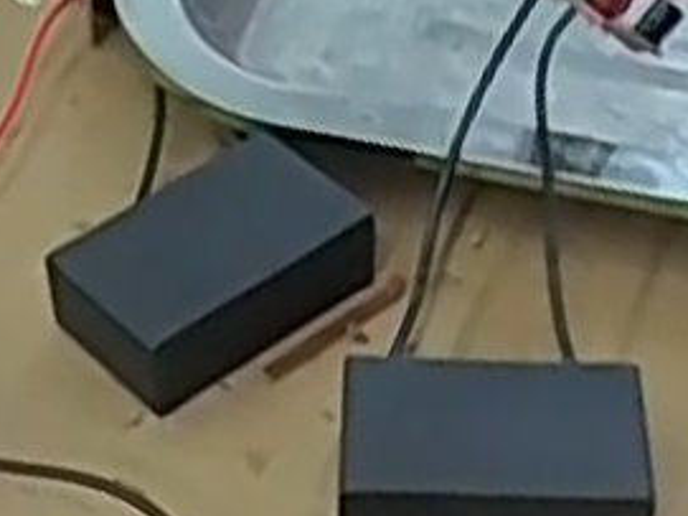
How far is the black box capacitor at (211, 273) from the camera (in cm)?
31.5
